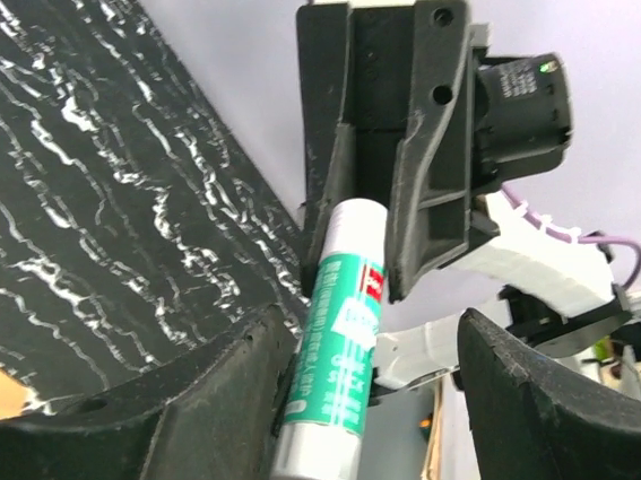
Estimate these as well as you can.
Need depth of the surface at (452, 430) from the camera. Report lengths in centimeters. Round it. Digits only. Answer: 99
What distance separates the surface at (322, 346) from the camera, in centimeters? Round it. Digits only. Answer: 12
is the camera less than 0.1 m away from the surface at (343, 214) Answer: Nope
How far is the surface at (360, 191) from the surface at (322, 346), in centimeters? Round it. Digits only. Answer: 11
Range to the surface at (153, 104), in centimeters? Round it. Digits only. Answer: 68
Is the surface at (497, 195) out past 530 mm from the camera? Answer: Nope
